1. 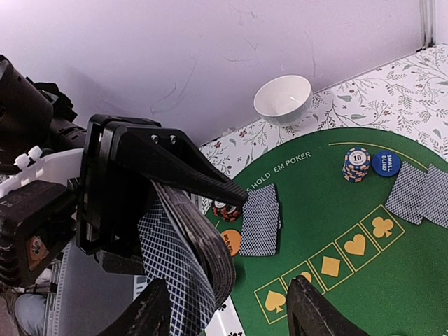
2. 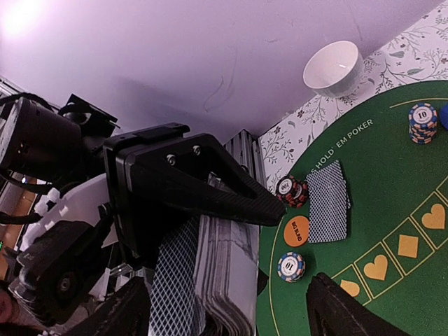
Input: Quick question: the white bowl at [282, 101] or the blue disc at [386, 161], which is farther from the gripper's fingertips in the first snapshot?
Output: The white bowl
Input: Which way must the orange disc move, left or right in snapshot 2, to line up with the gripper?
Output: Left
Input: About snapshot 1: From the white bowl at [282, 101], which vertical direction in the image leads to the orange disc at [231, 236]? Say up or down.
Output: Down
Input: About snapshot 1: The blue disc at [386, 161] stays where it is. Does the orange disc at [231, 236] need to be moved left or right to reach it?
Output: Right
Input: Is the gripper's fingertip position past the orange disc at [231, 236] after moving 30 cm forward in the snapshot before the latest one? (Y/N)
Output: Y
